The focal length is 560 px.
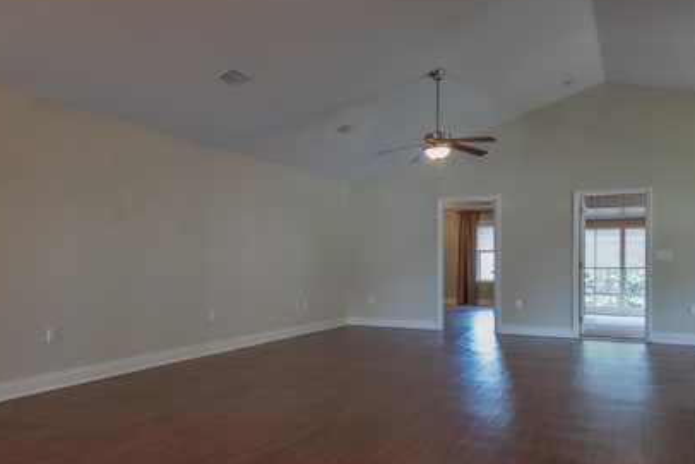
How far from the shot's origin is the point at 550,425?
13.5 ft

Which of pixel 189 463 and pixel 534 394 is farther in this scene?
pixel 534 394

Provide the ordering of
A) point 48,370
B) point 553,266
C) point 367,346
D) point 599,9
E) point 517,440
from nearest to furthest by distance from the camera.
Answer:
point 517,440 → point 48,370 → point 599,9 → point 367,346 → point 553,266

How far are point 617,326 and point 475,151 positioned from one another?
235 inches

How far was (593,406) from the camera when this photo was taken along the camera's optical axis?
4.68 meters

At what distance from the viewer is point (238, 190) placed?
7.31m

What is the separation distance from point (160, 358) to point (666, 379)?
203 inches

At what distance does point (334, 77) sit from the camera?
229 inches

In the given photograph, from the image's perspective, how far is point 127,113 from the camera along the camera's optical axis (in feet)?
17.7

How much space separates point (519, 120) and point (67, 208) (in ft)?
22.7

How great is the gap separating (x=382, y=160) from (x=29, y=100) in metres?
5.83

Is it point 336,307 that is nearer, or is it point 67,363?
point 67,363

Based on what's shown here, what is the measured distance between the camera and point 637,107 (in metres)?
8.51

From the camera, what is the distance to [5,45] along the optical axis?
152 inches

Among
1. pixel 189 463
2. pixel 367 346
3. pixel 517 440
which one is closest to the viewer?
pixel 189 463

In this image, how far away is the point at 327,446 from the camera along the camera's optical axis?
3.49 meters

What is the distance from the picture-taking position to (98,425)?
3.72 m

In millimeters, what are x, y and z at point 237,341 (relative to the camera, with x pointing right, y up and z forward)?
(-1463, -1442, 7177)

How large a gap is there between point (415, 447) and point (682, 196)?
6564 millimetres

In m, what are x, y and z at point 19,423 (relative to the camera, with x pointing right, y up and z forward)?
(-2.32, -1.36, 3.67)

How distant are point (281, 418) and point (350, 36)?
330cm

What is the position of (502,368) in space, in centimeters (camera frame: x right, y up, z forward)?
(165, -149, 622)

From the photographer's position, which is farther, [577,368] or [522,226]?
[522,226]
